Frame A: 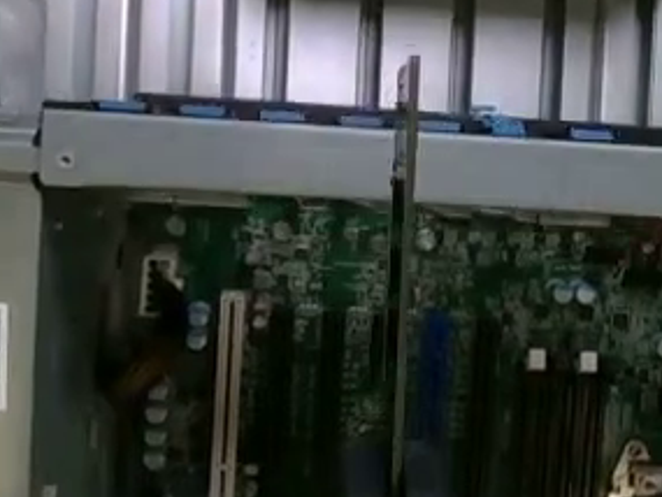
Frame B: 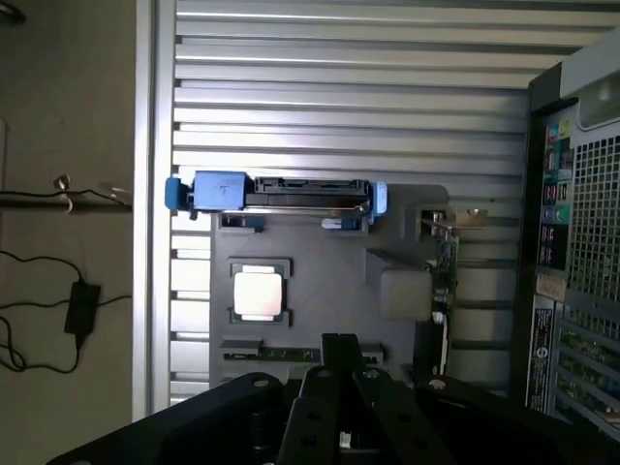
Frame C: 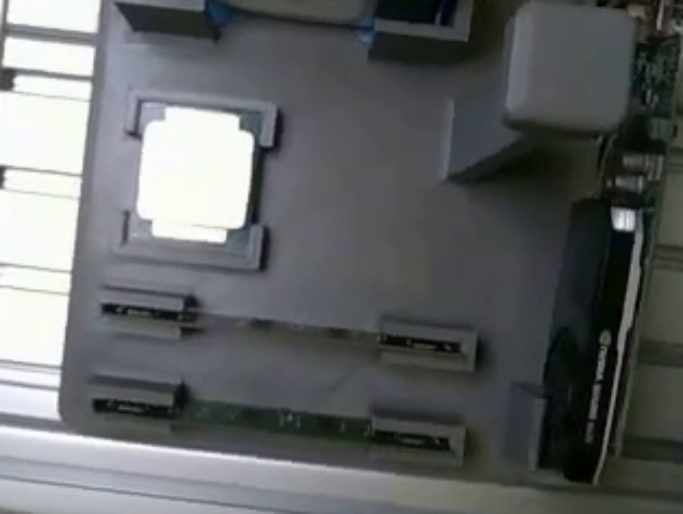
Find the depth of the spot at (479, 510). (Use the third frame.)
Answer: Roughly 349 millimetres.
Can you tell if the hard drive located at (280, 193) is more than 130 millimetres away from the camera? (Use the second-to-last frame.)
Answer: Yes.
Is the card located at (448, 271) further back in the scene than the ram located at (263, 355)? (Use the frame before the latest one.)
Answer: No.
